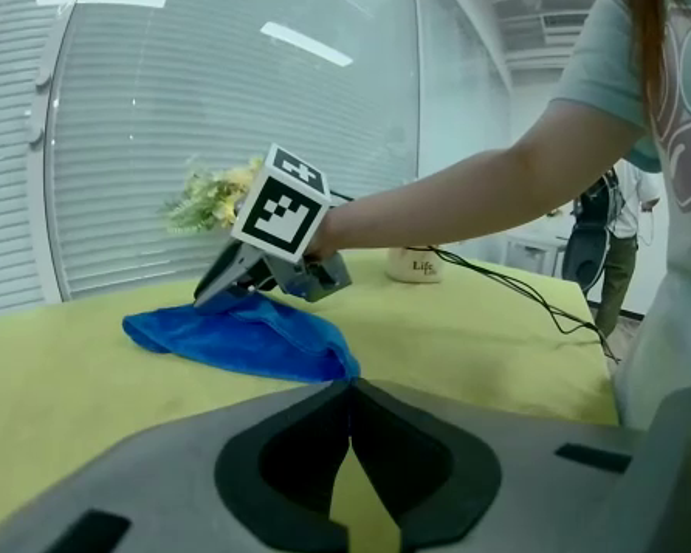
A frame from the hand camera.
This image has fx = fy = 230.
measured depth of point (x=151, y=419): 124 millimetres.
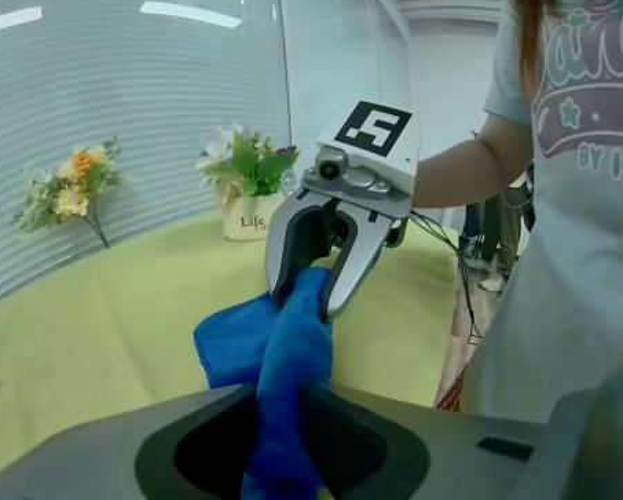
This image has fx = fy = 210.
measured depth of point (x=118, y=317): 160 millimetres.
